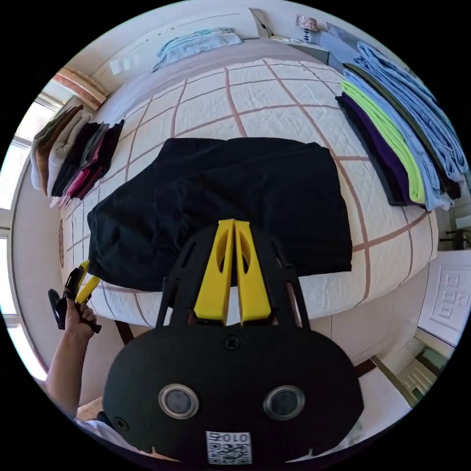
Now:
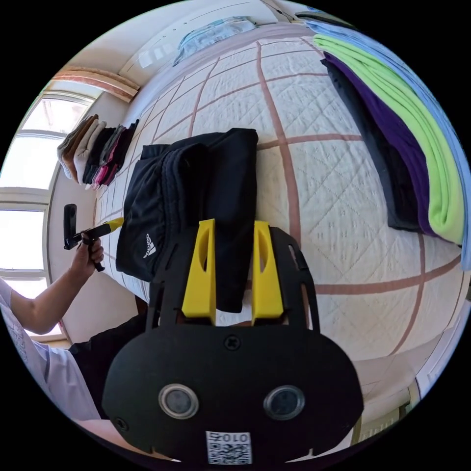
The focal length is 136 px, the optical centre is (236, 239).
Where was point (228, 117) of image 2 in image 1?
[286, 130]
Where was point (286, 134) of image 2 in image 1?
[336, 154]
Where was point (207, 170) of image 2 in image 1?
[303, 171]
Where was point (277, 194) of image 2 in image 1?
[344, 192]
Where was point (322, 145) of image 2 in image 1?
[355, 164]
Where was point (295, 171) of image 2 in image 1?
[348, 179]
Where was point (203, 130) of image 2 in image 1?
[262, 134]
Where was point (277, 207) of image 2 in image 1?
[346, 200]
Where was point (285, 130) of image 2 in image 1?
[334, 151]
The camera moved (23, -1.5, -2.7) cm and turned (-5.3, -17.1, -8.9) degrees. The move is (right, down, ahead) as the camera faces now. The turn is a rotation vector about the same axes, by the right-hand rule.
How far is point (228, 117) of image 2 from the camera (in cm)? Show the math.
In image 1: (286, 130)
Lens distortion: too large to triangulate
Depth by eye ~ 19.6 cm
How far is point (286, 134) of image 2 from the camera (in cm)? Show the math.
In image 1: (336, 154)
Lens distortion: too large to triangulate
Depth by eye ~ 15.2 cm
